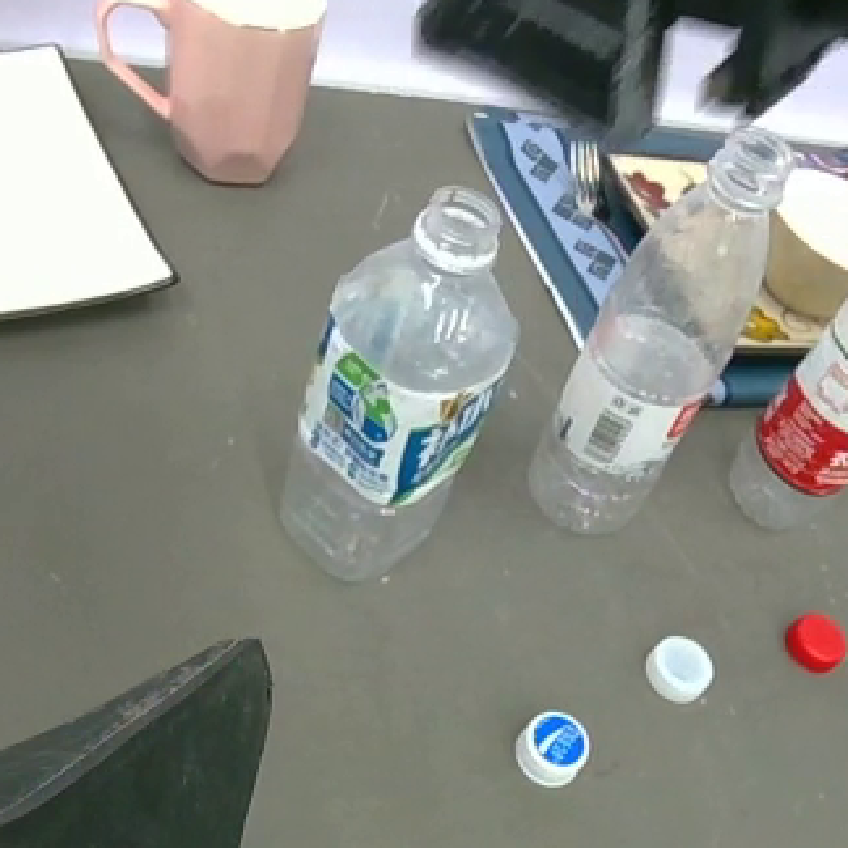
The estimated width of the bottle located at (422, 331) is 7.1 cm.
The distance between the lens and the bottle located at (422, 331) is 37.7 cm.
